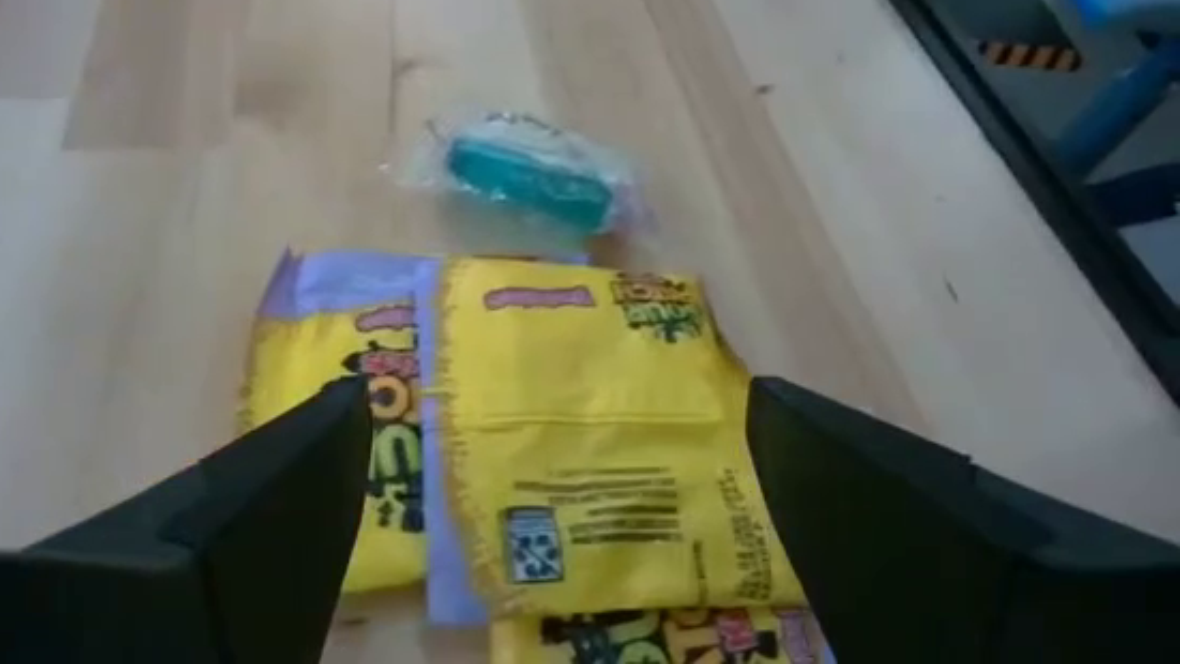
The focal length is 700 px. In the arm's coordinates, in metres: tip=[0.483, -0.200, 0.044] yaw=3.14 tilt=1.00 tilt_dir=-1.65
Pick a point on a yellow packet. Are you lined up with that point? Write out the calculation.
Yellow packet: at (592, 382)
Spot straight below the gripper: (543, 459)
Error right in the image ≈ 0.011 m
Error up in the image ≈ 0.018 m
Image right, in the arm's axes = (cos(yaw), sin(yaw)) = (cos(3.14), sin(3.14)) = (-1.000, 0.002)
Image up, in the arm's axes = (-sin(yaw), cos(yaw)) = (-0.002, -1.000)
Move = error right * image right + error up * image up = 0.011 * (-1.000, 0.002) + 0.018 * (-0.002, -1.000) = (-0.011, -0.018) m
New position = tip + move = (0.483, -0.200) + (-0.011, -0.018) = (0.472, -0.218) m
Distance to move = sqrt((-0.011)^2 + (-0.018)^2) = 0.021 m
Lined up (within 0.02 m)? 0.021 >= 0.02, so no
